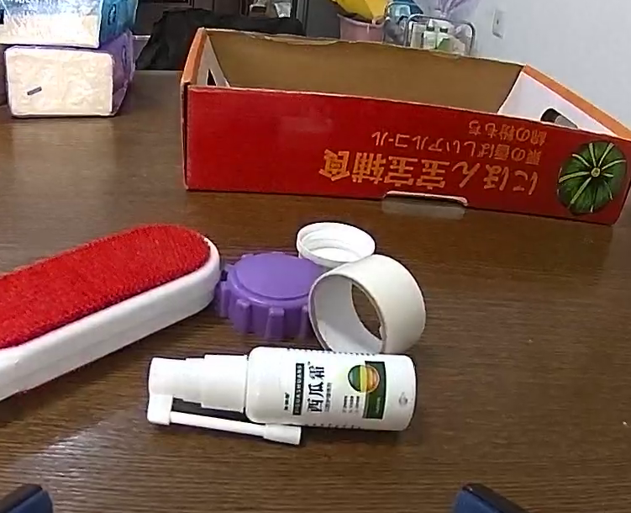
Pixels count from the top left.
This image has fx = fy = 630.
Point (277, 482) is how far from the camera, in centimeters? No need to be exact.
It's 21 cm away.
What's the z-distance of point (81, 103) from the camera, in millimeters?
Close to 517 mm.
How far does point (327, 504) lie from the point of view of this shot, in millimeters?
About 201 mm from the camera.
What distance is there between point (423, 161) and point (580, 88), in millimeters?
The distance is about 1216 mm.
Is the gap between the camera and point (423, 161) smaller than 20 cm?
no
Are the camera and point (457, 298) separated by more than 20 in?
no
